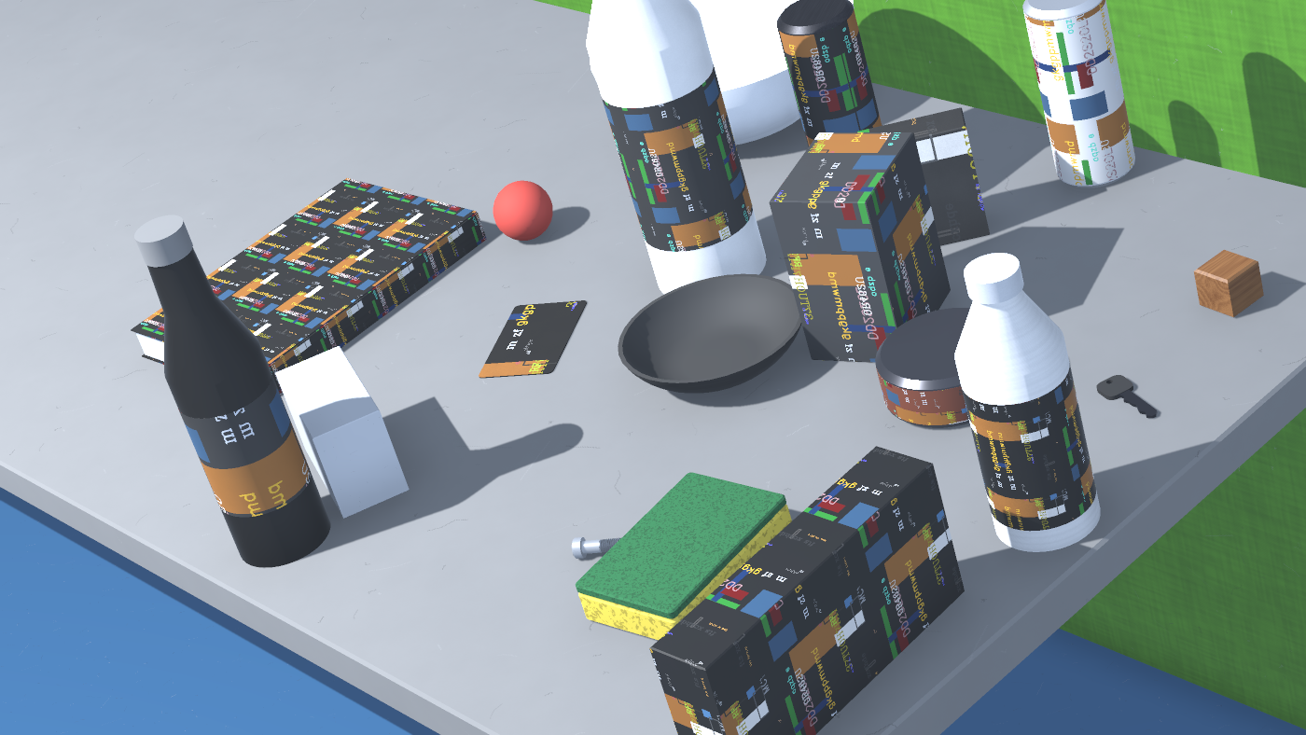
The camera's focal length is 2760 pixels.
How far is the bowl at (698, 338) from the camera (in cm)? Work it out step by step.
True span ~ 11.8 cm
Endpoints: (620, 360), (797, 311)
Apparent span = sqrt((797 - 620)**2 + (360 - 311)**2) = 184 px
Distance from the camera = focal length * true span / apparent span = 2760 * 11.8 / 184 = 177.0 cm
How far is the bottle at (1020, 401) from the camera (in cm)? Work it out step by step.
True span ~ 5.9 cm
Endpoints: (967, 414), (1074, 389)
Apparent span = sqrt((1074 - 967)**2 + (414 - 389)**2) = 110 px
Distance from the camera = focal length * true span / apparent span = 2760 * 5.9 / 110 = 148.0 cm
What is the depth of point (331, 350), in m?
1.787
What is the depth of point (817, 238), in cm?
168.7
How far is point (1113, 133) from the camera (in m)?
1.814
